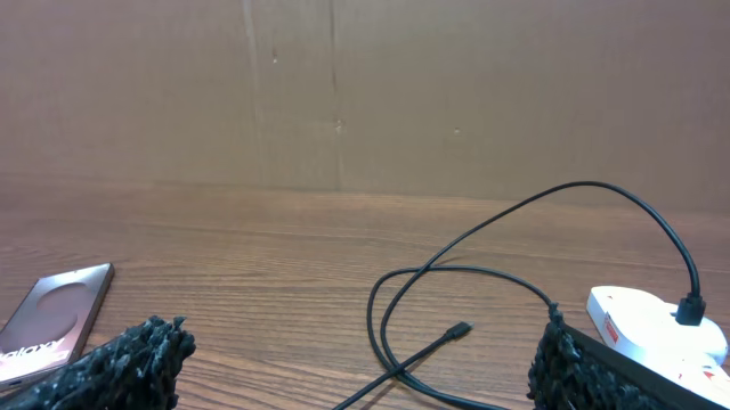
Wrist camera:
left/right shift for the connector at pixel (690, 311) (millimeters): right by 235
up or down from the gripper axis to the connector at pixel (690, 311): down
